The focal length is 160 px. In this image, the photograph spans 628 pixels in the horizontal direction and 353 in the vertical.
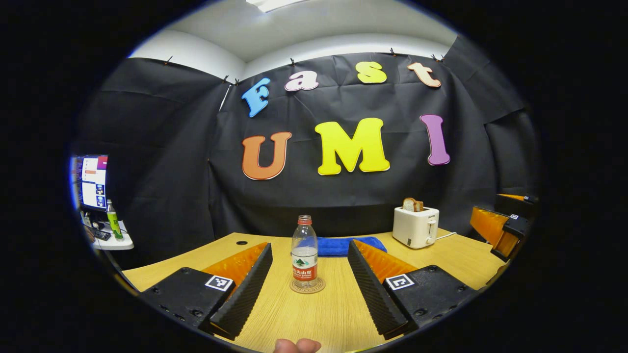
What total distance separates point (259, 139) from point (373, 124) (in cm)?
60.4

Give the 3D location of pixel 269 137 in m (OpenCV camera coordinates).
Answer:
(-0.238, -0.262, 0.803)

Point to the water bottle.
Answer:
(304,255)

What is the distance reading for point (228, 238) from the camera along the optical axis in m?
0.62

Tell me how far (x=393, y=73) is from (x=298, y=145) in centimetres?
84.3

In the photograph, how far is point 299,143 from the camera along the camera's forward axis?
0.75 metres

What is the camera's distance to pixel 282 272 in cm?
36.9

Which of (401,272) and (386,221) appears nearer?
(401,272)

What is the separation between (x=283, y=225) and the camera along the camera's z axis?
69.7 cm

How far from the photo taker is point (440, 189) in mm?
581

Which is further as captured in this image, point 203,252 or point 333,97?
point 333,97

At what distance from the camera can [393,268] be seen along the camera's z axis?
8.6 centimetres

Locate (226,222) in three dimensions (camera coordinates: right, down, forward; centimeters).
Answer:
(-49.1, 27.9, 75.8)

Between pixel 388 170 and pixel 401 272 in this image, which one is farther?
pixel 388 170

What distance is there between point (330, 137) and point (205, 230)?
0.87 meters

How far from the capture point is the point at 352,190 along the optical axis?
2.130 ft

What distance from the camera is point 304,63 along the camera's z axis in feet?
2.79

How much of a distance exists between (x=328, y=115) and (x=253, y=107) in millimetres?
550
